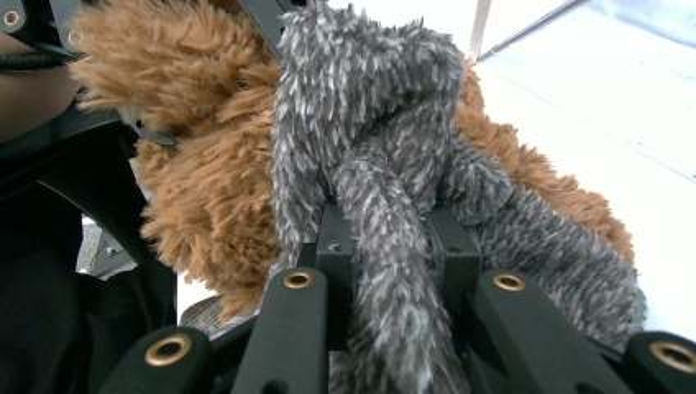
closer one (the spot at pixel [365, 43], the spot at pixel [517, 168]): spot at pixel [365, 43]
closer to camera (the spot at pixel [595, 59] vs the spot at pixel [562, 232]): spot at pixel [562, 232]
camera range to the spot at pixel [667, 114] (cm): 22.7
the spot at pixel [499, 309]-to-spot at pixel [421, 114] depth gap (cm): 2.8
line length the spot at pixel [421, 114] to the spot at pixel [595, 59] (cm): 27.3
